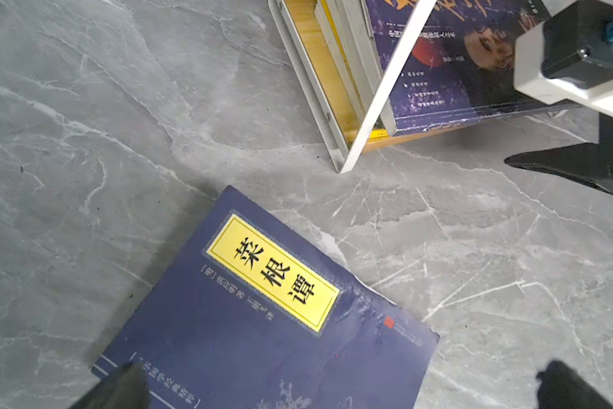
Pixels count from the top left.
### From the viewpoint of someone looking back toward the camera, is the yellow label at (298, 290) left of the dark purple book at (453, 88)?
no

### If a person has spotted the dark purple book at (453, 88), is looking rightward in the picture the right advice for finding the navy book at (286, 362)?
no

